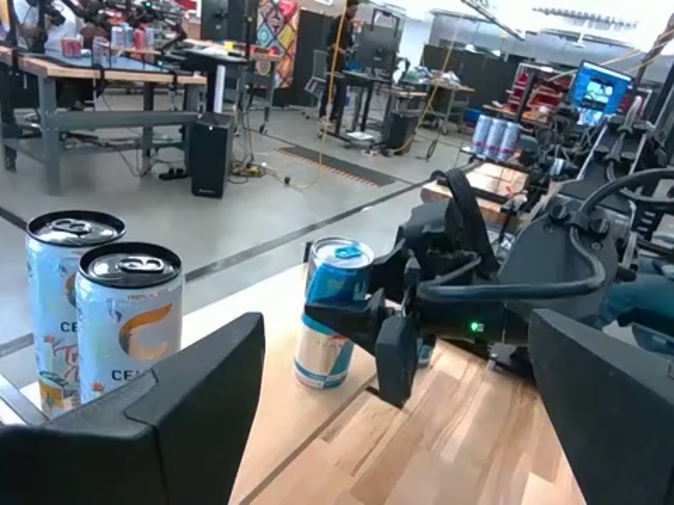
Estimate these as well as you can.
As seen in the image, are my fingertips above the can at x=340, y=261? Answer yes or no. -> no
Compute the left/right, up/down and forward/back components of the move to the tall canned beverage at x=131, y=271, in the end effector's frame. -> left: 0.132 meters, down: 0.037 meters and forward: 0.132 meters
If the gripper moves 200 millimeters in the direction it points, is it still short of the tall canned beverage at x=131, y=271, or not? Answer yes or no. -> no
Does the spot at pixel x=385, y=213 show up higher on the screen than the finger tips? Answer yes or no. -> yes
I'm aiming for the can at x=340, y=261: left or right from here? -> left
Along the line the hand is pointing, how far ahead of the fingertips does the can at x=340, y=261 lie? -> roughly 0.249 meters
